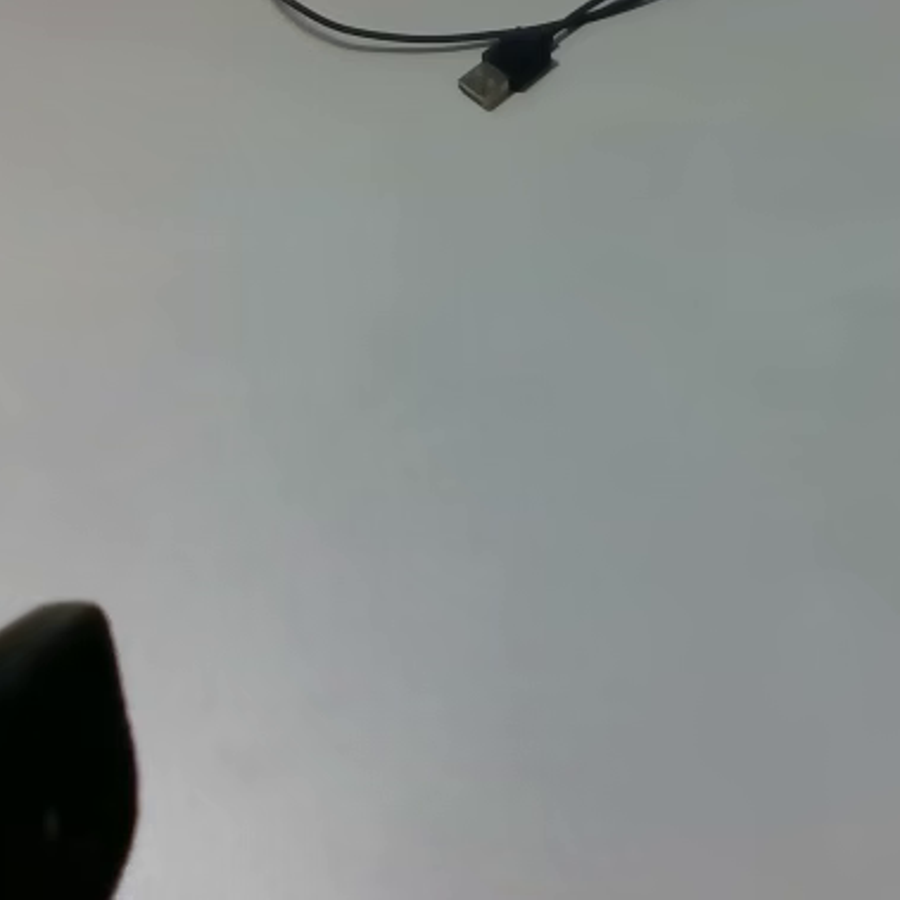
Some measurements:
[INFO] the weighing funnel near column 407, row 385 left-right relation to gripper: not visible
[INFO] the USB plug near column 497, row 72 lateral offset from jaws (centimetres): left by 5
